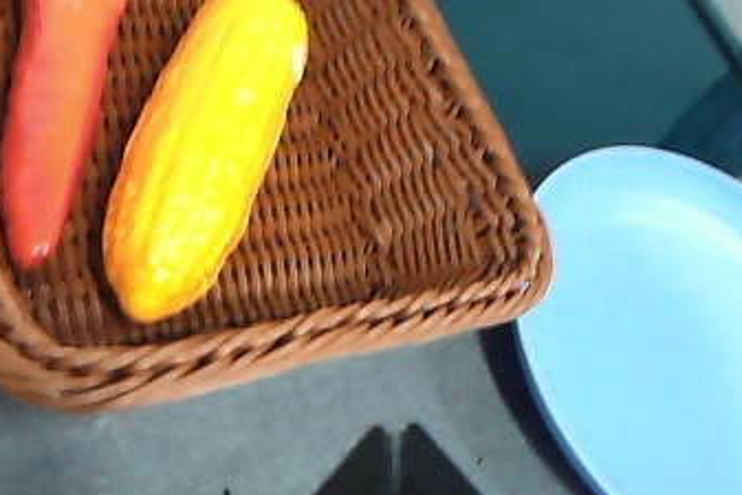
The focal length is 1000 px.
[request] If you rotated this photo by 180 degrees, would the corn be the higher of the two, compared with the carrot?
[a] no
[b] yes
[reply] [b] yes
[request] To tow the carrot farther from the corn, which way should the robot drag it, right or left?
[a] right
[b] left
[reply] [b] left
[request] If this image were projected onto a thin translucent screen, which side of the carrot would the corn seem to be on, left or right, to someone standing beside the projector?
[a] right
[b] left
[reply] [a] right
